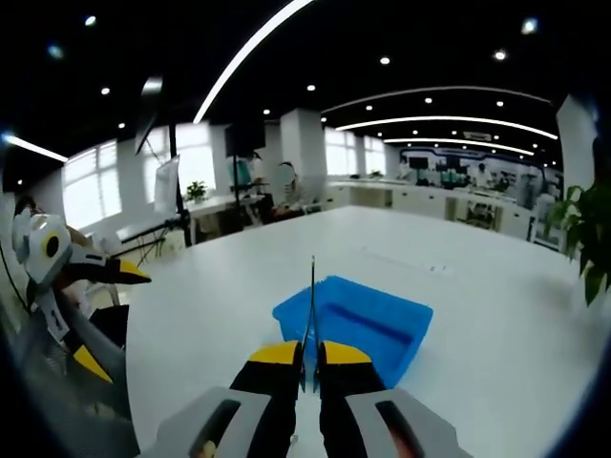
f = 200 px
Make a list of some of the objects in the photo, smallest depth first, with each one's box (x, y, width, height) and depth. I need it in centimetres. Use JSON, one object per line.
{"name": "blue plastic tray", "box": [272, 276, 160, 112], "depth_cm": 24.4}
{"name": "black monitor", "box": [224, 120, 41, 37], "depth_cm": 166.4}
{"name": "green potted plant", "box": [186, 181, 20, 22], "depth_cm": 274.1}
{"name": "black monitor", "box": [446, 156, 15, 14], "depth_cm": 389.0}
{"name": "black monitor", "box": [409, 157, 20, 12], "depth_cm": 456.9}

